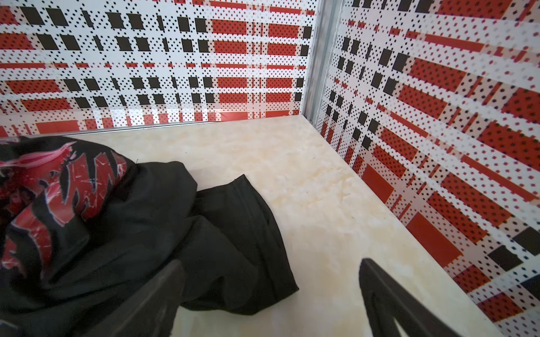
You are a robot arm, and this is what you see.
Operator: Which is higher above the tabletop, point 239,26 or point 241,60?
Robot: Point 239,26 is higher.
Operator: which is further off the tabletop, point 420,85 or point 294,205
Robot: It's point 420,85.
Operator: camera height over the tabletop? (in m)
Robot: The camera is at 0.209 meters.
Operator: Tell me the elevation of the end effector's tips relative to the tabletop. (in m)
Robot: The drop is 0.111 meters.
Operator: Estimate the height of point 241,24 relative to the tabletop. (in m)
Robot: It's 0.170 meters up.
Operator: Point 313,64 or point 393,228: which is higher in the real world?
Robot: It's point 313,64.
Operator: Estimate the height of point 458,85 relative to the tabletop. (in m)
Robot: Its height is 0.153 meters.
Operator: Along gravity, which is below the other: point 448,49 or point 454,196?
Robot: Point 454,196 is lower.
